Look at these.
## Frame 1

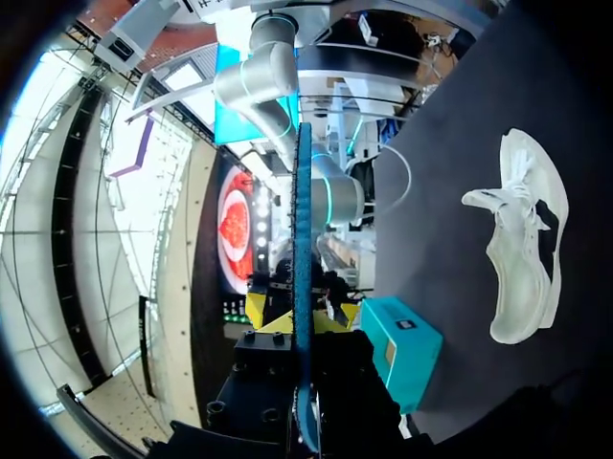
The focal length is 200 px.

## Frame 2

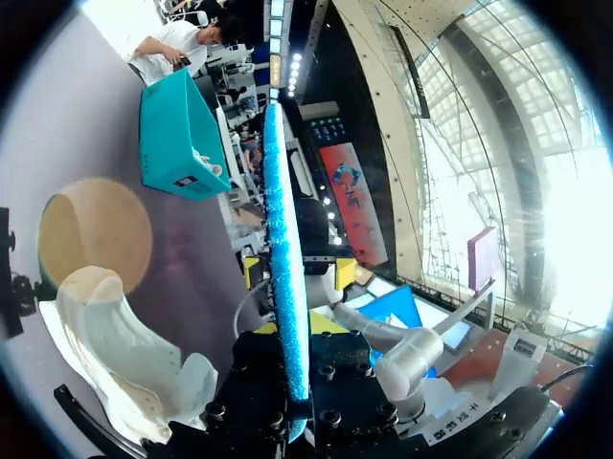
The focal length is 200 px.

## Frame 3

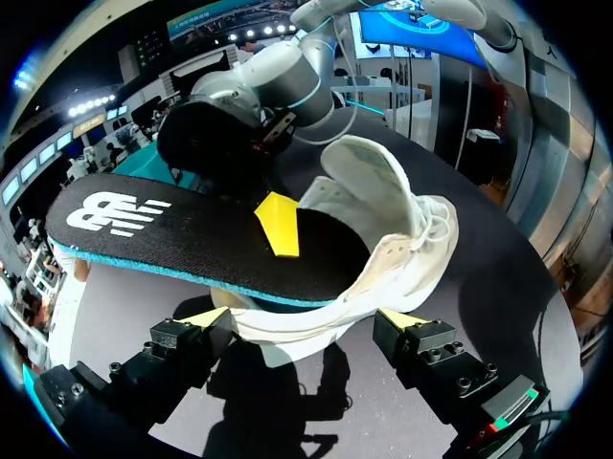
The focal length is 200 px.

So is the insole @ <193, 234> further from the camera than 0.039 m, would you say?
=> yes
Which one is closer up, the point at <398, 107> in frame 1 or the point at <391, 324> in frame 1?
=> the point at <391, 324> in frame 1
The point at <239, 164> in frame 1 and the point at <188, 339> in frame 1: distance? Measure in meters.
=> about 5.63 m
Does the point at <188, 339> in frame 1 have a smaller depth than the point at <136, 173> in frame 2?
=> no
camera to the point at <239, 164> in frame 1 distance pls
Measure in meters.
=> about 5.98 m
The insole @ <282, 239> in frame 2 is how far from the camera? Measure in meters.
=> about 0.05 m
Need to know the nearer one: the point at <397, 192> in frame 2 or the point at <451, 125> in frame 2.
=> the point at <451, 125> in frame 2
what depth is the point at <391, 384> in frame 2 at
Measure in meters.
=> about 0.33 m
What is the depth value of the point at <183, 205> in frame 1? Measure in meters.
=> about 5.00 m
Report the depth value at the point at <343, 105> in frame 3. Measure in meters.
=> about 1.36 m
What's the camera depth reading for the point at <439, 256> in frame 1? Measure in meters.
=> about 0.45 m
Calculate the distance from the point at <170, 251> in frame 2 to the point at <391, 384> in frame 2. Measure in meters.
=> about 0.59 m
